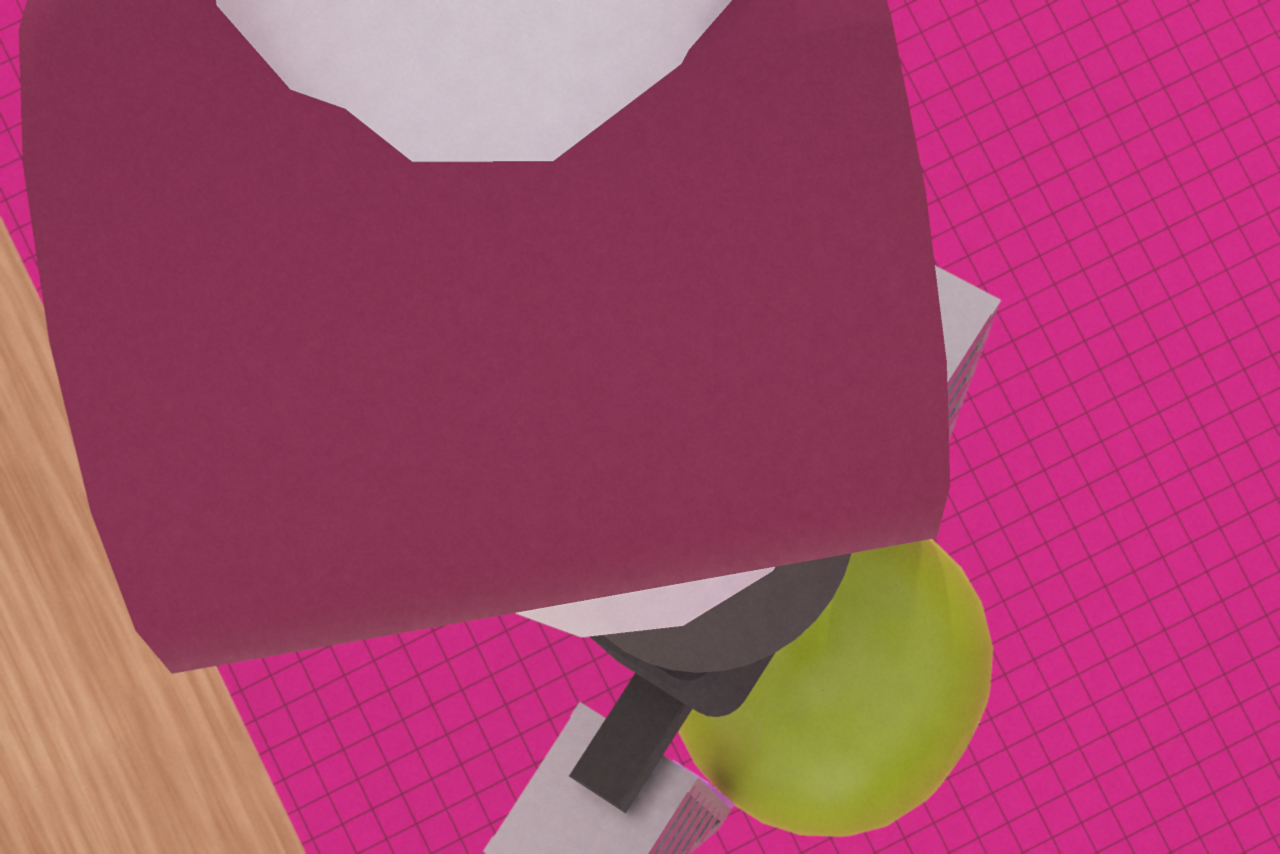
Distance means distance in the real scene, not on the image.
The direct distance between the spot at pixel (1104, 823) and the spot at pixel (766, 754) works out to 12.0 inches.
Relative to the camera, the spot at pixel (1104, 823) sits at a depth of 31.9 inches.
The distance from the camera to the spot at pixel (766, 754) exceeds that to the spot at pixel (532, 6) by 10.1 inches.
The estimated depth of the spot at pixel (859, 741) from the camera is 21.0 inches.
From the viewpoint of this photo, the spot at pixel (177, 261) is 11.4 inches away.
